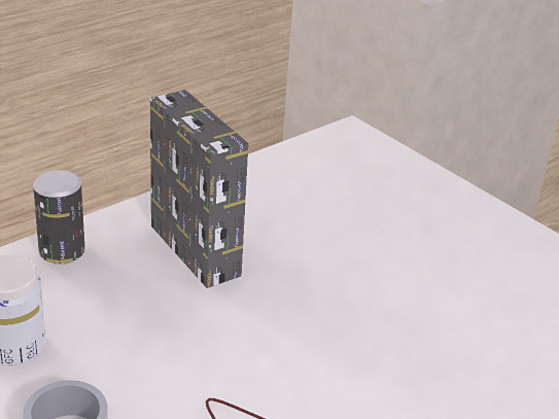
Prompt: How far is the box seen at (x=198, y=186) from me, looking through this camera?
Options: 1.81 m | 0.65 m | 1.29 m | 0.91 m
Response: 1.29 m

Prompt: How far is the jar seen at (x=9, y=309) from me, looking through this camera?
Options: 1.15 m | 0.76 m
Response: 1.15 m

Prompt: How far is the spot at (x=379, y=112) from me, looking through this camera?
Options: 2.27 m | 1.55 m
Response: 2.27 m

